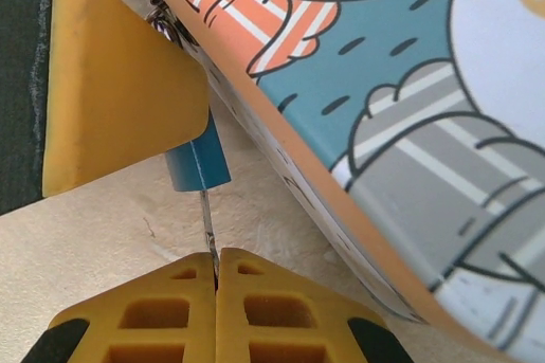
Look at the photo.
Input: The box located at column 377, row 38 sits on which side of the fingers, left or right?
Output: Looks like right.
Input: Estimate the sideways and vertical offset of the padlock located at column 197, row 162 from the gripper's line of sight. No need to be exact.
Output: The offset is 0in left and 1in up.
Input: Looking at the wrist feed, should the fingers be moved up or down to point at the box located at column 377, row 38?
Output: Up, as the camera sees it.
